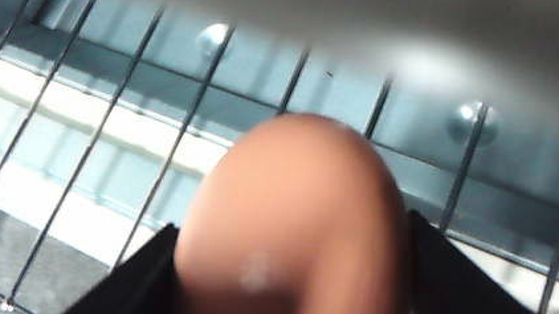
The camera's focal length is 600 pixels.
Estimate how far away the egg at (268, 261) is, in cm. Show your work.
Physical size ~ 3.6 cm
Endpoints: (175, 261), (404, 261)
Size in pixels = 404 - 175 = 229 px
Distance = focal length * physical size / size in pixels = 600 * 3.6 / 229 = 9.4 cm
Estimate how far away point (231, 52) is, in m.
0.217
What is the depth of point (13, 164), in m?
0.226
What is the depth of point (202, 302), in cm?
8.8
